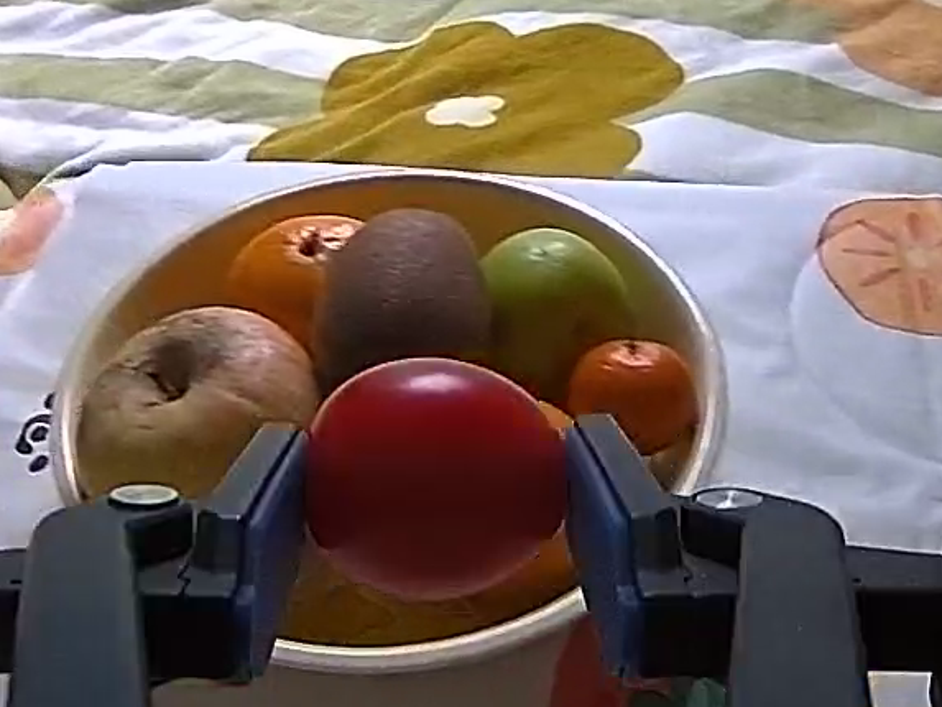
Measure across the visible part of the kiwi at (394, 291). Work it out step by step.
Actual size ≈ 4.6 cm
Edge pixels: (319, 306), (481, 275)
Apparent size = √((481 - 319)² + (306 - 275)²) = 165 px
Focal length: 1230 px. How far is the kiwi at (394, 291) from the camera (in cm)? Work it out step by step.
Distance from the camera = focal length · actual size / apparent size = 1230 · 4.6 / 165 = 34.3 cm
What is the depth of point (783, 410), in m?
0.381
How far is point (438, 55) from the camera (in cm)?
90.6
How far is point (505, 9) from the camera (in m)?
0.953
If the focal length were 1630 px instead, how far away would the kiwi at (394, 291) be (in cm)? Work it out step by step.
Distance from the camera = focal length · actual size / apparent size = 1630 · 4.6 / 165 = 45.4 cm
